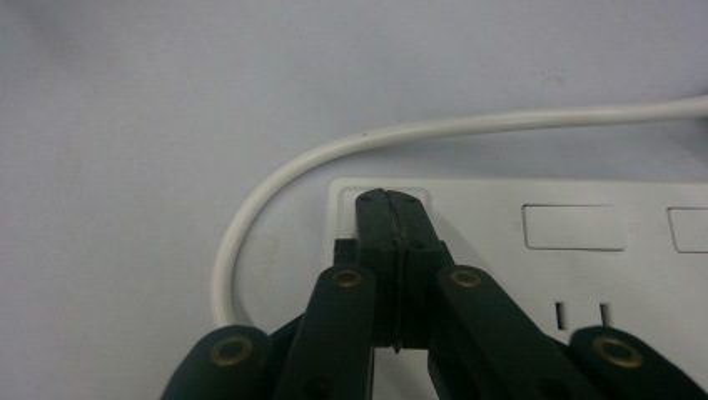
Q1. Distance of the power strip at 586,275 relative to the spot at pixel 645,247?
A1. 20 millimeters

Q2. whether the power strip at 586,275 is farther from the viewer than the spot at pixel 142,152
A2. no

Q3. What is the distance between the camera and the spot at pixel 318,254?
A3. 137 millimeters

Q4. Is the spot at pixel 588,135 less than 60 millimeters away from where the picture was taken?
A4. no

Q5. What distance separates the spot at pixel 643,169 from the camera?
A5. 141 millimeters

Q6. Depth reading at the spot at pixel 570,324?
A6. 105 millimeters

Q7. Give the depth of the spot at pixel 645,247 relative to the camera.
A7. 109 millimeters

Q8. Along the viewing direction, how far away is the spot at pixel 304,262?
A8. 137 millimeters

